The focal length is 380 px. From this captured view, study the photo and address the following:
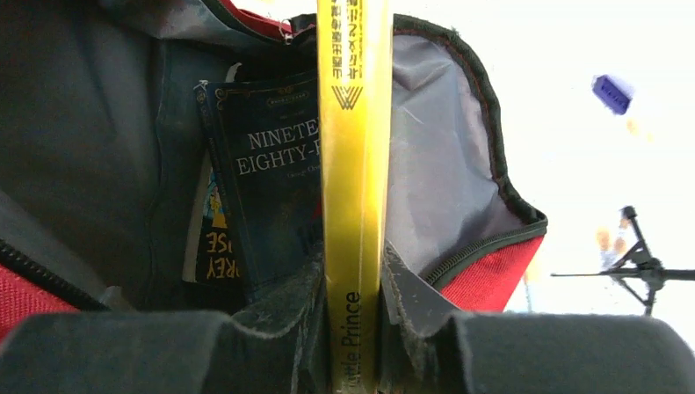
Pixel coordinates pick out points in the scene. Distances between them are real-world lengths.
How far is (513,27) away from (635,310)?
1.513ft

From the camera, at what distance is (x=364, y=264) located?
0.089 meters

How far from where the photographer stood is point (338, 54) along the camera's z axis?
0.239 ft

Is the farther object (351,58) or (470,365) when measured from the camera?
(351,58)

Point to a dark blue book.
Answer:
(274, 168)

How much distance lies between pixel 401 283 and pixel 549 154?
539mm

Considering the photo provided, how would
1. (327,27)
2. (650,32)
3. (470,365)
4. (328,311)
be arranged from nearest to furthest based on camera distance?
(470,365) → (327,27) → (328,311) → (650,32)

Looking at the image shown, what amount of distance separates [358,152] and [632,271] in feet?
1.911

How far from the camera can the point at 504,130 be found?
526 millimetres

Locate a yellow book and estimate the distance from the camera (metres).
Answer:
[353, 142], 0.079 metres

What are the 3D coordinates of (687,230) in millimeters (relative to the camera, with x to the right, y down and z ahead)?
(568, 56, 614)

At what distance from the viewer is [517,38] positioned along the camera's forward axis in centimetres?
56.0

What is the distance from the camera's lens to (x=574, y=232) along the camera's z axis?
1.768ft

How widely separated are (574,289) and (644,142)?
294 millimetres

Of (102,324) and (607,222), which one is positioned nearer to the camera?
(102,324)

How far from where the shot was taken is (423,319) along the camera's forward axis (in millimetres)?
71

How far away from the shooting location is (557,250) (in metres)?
0.525

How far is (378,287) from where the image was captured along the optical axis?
9.3cm

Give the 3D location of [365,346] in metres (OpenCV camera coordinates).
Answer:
(0.005, 0.039, 0.097)
